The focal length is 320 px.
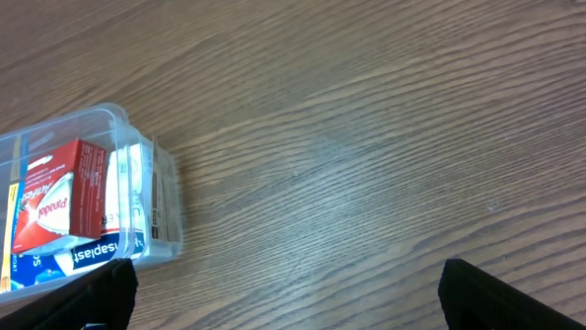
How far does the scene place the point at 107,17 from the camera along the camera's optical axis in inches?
16.42

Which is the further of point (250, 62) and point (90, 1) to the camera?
point (90, 1)

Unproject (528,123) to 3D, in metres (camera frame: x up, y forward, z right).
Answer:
(0.037, 0.282, 0.205)

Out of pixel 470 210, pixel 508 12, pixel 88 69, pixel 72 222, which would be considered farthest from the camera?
pixel 88 69

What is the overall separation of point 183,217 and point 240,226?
0.060 m

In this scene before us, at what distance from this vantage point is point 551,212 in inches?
10.27

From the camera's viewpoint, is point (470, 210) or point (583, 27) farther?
point (583, 27)

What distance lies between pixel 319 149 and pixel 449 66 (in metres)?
0.148

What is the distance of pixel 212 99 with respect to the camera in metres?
0.349

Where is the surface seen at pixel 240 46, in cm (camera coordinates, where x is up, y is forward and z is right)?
(13.5, 36.2, -6.1)

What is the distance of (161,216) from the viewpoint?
26.9 cm

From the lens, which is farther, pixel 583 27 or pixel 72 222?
pixel 583 27

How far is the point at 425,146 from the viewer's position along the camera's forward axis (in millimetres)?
293

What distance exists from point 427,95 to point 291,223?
17.6 centimetres

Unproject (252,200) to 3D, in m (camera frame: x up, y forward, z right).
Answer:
(-0.034, 0.309, -0.040)

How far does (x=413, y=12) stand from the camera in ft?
1.091

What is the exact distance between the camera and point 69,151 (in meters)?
0.272

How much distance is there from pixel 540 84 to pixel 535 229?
0.427ft

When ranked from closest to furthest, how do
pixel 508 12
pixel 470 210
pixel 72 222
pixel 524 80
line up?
pixel 72 222 < pixel 470 210 < pixel 524 80 < pixel 508 12

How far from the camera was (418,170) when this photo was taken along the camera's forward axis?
0.289 meters

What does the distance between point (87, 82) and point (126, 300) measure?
0.394 metres

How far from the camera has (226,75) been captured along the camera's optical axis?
355 millimetres

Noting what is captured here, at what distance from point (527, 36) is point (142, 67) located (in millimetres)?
411
